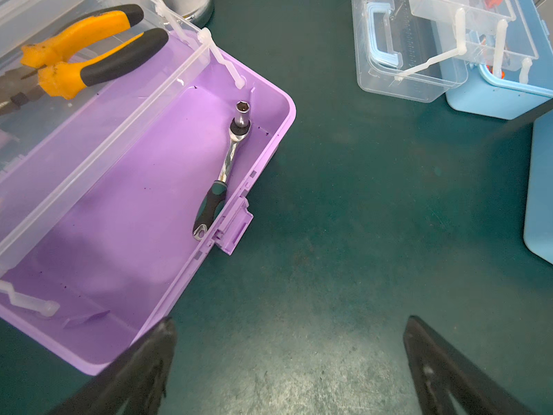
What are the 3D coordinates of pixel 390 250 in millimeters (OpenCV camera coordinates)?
(144, 51, 285)

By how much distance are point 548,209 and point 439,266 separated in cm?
18.2

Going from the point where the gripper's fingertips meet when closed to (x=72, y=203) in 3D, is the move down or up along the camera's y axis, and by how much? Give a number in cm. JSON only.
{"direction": "up", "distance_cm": 5.1}

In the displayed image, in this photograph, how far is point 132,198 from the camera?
26.2cm

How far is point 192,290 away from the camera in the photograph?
0.808ft

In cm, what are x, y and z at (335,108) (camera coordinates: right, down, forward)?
(8.6, -13.6, 33.2)

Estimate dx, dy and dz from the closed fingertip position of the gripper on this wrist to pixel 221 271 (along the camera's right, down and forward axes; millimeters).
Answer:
(-65, 16, 159)

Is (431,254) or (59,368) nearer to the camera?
(59,368)

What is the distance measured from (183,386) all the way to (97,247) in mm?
152

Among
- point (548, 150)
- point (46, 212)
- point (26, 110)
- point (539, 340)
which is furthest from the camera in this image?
point (548, 150)

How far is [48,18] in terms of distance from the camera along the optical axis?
0.20 meters

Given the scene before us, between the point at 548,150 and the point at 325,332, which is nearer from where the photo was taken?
the point at 325,332

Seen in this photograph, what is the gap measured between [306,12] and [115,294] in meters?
0.46

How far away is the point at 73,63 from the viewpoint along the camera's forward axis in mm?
198

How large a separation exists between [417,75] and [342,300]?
300 millimetres

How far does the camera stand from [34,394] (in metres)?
0.21

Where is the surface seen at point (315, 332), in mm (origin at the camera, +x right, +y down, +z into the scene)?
(42, 126, 250)

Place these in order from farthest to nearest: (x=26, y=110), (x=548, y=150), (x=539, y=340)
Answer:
(x=548, y=150), (x=539, y=340), (x=26, y=110)

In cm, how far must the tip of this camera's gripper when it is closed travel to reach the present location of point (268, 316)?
16.4

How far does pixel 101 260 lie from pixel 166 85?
6.74 inches

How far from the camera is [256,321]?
0.25m

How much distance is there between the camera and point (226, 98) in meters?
0.30

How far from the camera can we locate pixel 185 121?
295 mm

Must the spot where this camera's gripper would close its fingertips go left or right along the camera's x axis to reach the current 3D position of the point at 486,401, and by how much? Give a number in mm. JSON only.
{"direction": "right", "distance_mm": 47}

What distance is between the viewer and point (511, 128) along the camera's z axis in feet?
1.23

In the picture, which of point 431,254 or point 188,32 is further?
point 431,254

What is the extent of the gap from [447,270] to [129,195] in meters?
0.39
